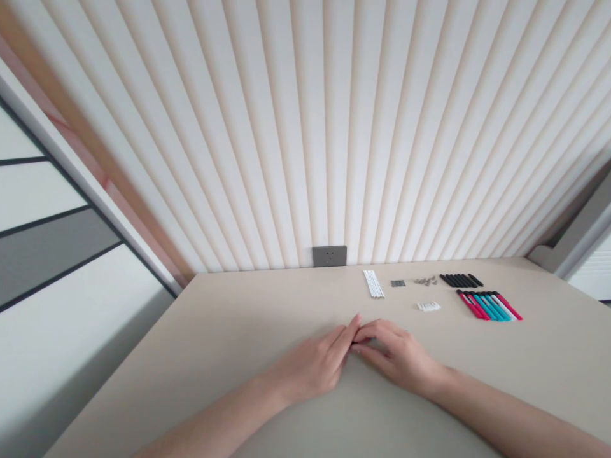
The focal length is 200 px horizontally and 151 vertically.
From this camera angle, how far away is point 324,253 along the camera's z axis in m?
0.52

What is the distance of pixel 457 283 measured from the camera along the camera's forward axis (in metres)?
0.43

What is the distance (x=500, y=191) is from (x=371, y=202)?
0.69 m

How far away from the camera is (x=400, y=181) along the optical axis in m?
0.94

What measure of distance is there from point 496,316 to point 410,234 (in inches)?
35.10

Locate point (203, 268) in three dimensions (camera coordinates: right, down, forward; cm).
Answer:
(-26.1, 13.8, 59.5)

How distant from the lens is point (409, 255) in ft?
4.25

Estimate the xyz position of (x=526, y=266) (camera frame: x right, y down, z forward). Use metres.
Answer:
(0.624, 0.145, 0.470)

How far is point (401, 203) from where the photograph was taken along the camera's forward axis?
103.9 centimetres

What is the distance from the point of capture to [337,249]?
1.669 feet

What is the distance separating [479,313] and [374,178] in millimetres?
828

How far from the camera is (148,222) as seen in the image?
49.0 centimetres

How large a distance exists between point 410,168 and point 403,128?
0.755 feet

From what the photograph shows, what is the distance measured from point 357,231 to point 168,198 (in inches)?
37.60

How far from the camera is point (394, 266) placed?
521 mm

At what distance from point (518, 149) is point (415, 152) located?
1.949 ft

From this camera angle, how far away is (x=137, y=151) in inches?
15.11

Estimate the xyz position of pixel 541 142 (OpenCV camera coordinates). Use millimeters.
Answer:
(448, -220, 301)
